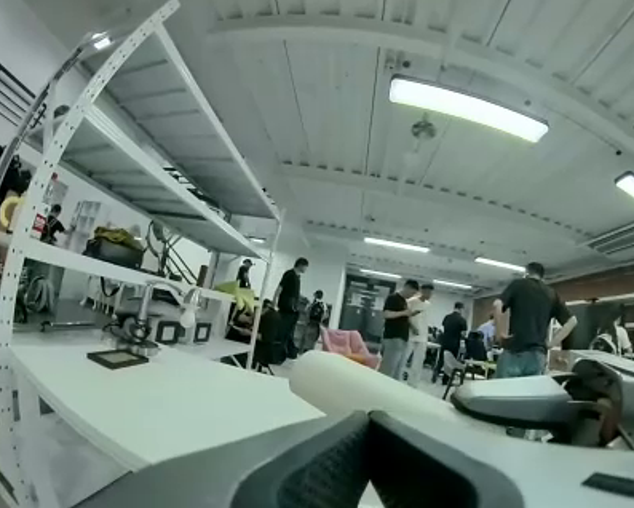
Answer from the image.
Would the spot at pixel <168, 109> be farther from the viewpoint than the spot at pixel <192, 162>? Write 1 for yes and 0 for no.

0

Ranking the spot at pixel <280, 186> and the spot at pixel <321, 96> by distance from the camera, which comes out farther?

spot at pixel <280, 186>

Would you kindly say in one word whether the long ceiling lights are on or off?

On

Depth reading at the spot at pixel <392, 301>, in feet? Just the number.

9.8

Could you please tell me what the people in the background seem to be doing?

They seem to be standing or sitting around a shared indoor space.

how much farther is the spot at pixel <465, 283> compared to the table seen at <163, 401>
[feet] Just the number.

11.6

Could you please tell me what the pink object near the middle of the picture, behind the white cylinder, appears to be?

A pink chair

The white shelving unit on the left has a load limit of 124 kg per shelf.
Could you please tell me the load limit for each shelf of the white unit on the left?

124 kg per shelf

